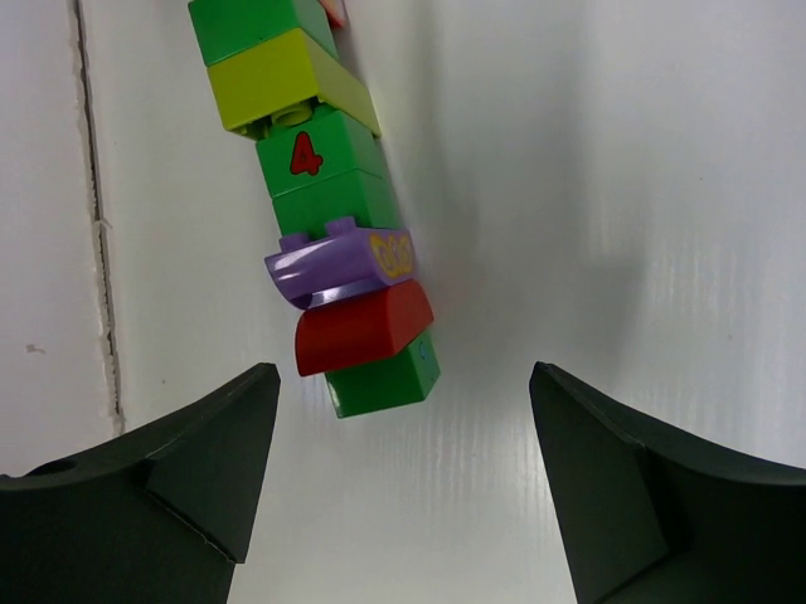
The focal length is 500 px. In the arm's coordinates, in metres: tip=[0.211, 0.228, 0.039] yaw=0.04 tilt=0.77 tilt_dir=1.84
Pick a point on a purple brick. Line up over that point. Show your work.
Purple brick: at (357, 261)
Where the gripper would land: (410, 371)
Offset right in the image ~ -0.013 m
Offset up in the image ~ 0.036 m
Image right, in the arm's axes = (cos(yaw), sin(yaw)) = (cos(0.04), sin(0.04)) = (0.999, 0.040)
Image up, in the arm's axes = (-sin(yaw), cos(yaw)) = (-0.040, 0.999)
Move = offset right * image right + offset up * image up = -0.013 * (0.999, 0.040) + 0.036 * (-0.040, 0.999) = (-0.014, 0.035) m
Goal = tip + move = (0.211, 0.228) + (-0.014, 0.035) = (0.197, 0.263) m
Distance to move = sqrt((-0.014)**2 + 0.035**2) = 0.038 m
Lined up to begin with (within 0.02 m)? 0.038 >= 0.02, so no
